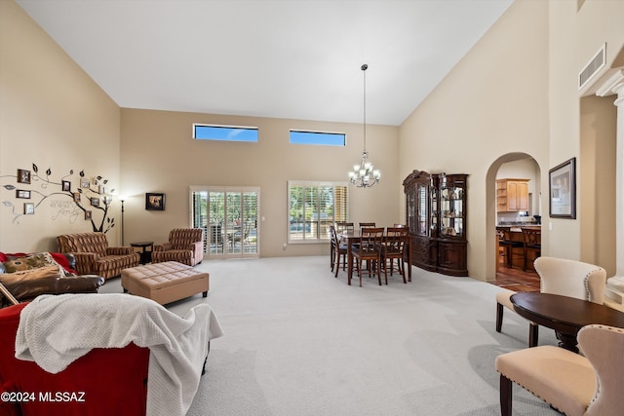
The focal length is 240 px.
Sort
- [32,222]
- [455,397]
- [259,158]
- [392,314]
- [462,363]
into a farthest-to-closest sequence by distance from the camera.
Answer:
[259,158] → [32,222] → [392,314] → [462,363] → [455,397]

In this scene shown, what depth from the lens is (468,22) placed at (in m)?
4.71

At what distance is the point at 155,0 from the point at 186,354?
5.25m

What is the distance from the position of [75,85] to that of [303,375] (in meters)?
6.92

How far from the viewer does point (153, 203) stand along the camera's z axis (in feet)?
22.3

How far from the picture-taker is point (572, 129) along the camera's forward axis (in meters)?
3.10

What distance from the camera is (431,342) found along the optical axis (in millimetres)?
2619

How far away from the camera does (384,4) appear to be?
4176 mm

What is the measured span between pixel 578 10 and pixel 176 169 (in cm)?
828

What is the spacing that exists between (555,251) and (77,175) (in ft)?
28.6

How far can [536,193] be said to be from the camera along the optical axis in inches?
312

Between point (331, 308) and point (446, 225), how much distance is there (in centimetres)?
371

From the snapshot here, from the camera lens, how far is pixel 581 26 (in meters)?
2.89

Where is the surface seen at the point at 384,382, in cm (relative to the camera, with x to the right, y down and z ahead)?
(60, 145, 203)

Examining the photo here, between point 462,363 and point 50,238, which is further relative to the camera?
point 50,238

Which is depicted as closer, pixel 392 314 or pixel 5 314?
pixel 5 314

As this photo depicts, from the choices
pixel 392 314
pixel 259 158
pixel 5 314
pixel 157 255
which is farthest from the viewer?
pixel 259 158

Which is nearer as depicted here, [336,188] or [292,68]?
[292,68]

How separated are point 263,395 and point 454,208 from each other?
538 cm

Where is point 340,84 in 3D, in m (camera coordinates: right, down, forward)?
(0.73, -3.13, 6.16)

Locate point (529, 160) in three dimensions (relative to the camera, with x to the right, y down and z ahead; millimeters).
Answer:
(7140, -1565, 7996)

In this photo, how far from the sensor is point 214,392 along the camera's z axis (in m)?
1.91

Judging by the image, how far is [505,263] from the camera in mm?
6418
